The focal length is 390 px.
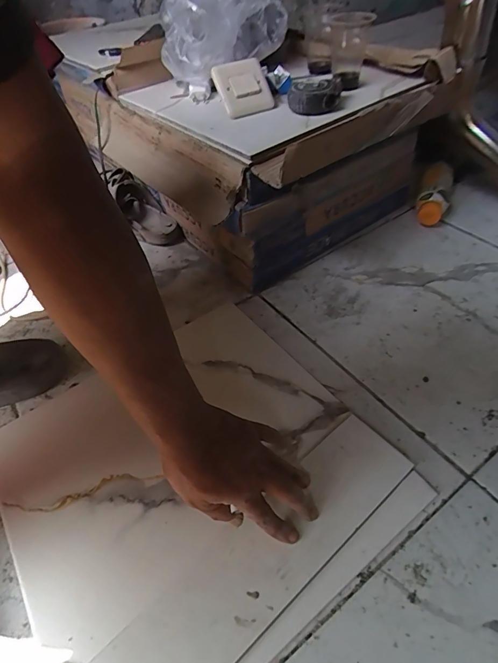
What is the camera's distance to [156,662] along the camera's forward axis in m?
0.34

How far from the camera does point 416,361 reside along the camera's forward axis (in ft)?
1.77

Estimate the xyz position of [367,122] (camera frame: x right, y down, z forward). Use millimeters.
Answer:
(165, -291, 539)

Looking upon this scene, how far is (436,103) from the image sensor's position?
0.56 m

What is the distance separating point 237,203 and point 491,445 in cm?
45.5

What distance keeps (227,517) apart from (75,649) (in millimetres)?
176

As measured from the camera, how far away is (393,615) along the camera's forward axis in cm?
35.7

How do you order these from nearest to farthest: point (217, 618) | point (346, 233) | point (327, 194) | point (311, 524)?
point (217, 618)
point (311, 524)
point (327, 194)
point (346, 233)

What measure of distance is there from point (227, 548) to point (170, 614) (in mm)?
75

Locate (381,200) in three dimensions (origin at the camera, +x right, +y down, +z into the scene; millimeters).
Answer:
(245, -242, 716)

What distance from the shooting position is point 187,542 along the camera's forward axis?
1.318 ft

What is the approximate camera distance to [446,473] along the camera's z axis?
1.432ft

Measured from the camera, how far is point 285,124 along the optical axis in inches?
25.17

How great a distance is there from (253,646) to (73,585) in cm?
18.9

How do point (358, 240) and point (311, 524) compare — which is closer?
point (311, 524)

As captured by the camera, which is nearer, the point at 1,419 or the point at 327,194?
the point at 1,419

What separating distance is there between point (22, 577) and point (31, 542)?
33mm

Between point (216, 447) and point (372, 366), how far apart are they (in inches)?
11.30

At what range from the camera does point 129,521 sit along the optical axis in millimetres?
425

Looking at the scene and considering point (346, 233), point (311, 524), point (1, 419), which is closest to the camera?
point (311, 524)

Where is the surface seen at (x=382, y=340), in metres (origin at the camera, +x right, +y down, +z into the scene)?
(0.197, 0.013, 0.573)

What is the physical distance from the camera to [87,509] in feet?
1.43
